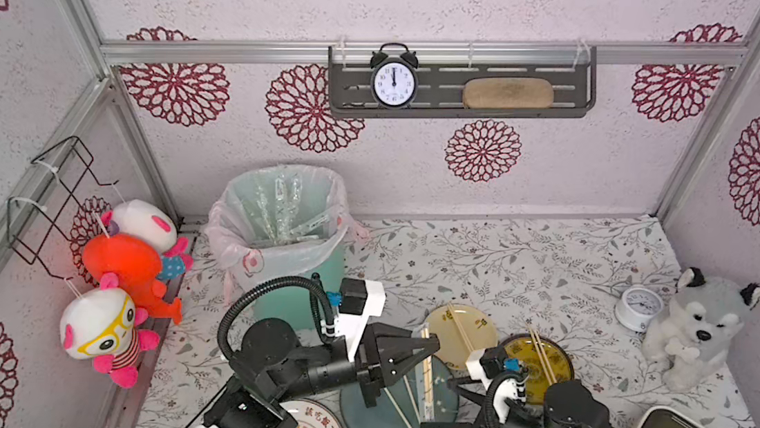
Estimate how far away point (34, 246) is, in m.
0.735
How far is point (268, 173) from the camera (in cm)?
95.7
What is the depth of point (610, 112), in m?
1.072
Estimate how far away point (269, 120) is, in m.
1.074
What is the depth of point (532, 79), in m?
0.940
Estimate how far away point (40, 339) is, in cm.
81.4
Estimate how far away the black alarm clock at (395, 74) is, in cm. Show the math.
Actual size ≈ 12.2 cm
Endpoints: (395, 41), (395, 108)
Apparent size = 108 - 41 = 67 px
Focal length ≈ 510 px
Distance = focal length × actual size / apparent size = 510 × 12.2 / 67 = 92.9 cm
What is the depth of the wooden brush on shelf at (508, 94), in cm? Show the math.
Actual size ≈ 16.7 cm
Endpoints: (462, 94), (554, 94)
Apparent size = 554 - 462 = 92 px
Distance = focal length × actual size / apparent size = 510 × 16.7 / 92 = 92.6 cm
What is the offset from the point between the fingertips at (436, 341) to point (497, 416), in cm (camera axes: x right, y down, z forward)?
8.0, 9.9, 2.5
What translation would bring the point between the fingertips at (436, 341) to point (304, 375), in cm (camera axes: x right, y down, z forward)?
-15.4, 3.3, -3.8
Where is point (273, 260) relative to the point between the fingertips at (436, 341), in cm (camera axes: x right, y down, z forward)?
-24.7, -10.1, 20.5
